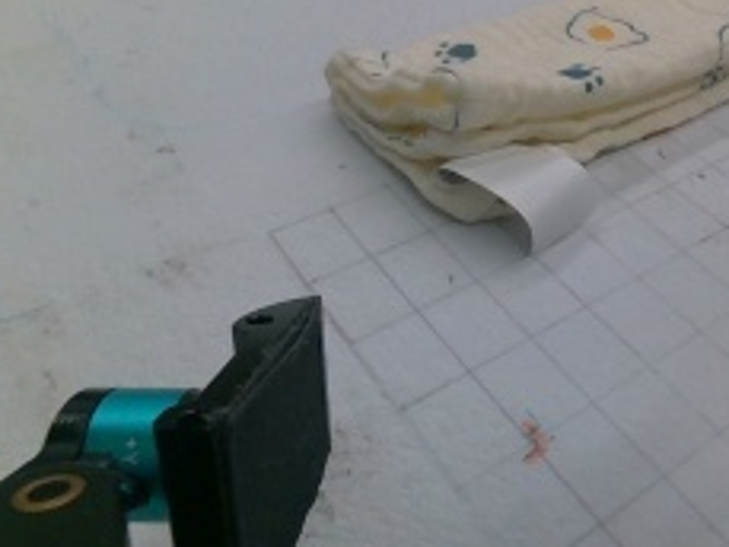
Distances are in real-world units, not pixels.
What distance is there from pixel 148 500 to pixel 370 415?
8.7 cm

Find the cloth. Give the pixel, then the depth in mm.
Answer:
(628, 52), 227 mm

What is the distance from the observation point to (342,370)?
0.564 feet

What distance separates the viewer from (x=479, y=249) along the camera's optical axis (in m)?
0.199

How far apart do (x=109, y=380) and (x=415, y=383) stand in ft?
0.238

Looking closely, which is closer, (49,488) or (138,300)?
(49,488)

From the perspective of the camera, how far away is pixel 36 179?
22.9 cm

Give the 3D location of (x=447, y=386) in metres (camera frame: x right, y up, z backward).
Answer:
(0.021, -0.028, -0.167)

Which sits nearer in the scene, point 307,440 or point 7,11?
point 307,440

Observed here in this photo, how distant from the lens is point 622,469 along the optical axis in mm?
148

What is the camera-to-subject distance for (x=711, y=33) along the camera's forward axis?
0.236 metres

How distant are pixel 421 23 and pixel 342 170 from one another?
102 millimetres

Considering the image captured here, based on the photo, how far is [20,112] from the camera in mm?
254

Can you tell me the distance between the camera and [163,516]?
8.1cm

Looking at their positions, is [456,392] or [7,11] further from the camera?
[7,11]

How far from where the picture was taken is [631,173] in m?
0.221

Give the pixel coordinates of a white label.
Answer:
[533,195]

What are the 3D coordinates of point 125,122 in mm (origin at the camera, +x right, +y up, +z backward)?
(-78, 50, -248)

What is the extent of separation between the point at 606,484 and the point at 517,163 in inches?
3.78
